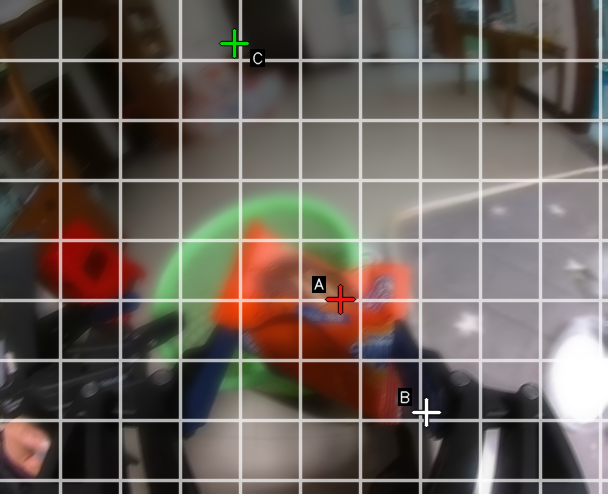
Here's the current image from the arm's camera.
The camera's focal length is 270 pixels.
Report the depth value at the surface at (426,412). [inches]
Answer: 2.4 inches
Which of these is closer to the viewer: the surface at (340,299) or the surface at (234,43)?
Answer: the surface at (340,299)
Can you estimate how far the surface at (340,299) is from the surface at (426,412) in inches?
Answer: 2.4 inches
